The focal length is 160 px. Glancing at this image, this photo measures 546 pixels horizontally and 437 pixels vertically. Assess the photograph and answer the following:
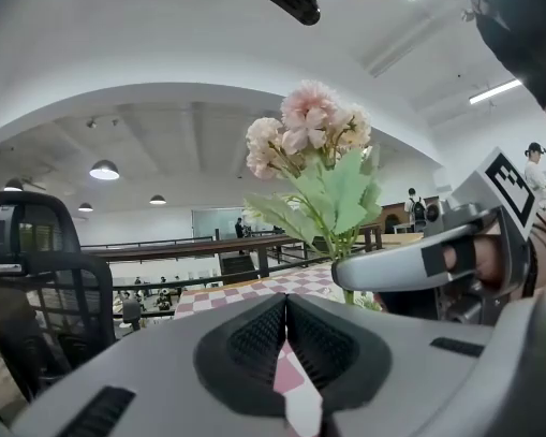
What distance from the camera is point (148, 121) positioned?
8.199ft

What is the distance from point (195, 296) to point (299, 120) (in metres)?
0.822

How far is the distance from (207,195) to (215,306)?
18.288ft

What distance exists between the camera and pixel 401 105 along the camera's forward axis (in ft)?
7.958

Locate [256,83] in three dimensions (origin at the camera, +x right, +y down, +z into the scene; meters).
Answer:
(-0.154, -1.187, 1.173)

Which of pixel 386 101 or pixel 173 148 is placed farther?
pixel 173 148

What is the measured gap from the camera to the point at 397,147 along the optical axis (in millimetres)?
2517

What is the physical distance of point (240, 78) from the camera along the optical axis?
1.122m

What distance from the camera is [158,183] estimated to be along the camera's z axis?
16.024 feet

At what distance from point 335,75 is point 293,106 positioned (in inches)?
97.22

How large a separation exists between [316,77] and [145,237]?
6.328m

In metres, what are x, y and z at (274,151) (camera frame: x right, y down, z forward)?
(0.001, -0.067, 0.155)

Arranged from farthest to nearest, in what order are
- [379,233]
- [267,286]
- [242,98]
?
1. [379,233]
2. [242,98]
3. [267,286]

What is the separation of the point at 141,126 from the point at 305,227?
13.398ft

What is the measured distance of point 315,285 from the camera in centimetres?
74.2

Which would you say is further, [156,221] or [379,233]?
[156,221]

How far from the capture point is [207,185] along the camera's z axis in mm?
5599

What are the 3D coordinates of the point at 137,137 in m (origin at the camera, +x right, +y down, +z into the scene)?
(-3.066, -1.790, 2.847)

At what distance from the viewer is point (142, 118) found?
233.9cm

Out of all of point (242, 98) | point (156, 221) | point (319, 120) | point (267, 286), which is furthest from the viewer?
point (156, 221)

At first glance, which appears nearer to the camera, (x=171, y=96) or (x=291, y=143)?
(x=291, y=143)

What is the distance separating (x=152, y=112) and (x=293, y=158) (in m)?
3.625

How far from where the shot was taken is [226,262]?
5.216 meters
